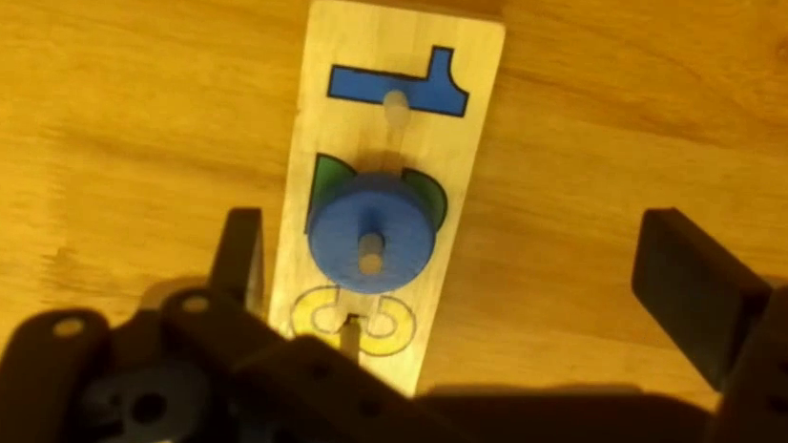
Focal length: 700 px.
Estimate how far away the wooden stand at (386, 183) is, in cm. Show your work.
True size ≈ 5.3 cm
Edges: (288, 166), (465, 197)
Apparent size = √((465 − 288)² + (197 − 166)²) = 180 px
Distance from the camera = focal length × true size / apparent size = 700 × 5.3 / 180 = 20.6 cm
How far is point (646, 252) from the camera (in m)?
0.157
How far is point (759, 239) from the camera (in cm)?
22.0
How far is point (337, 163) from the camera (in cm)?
20.4
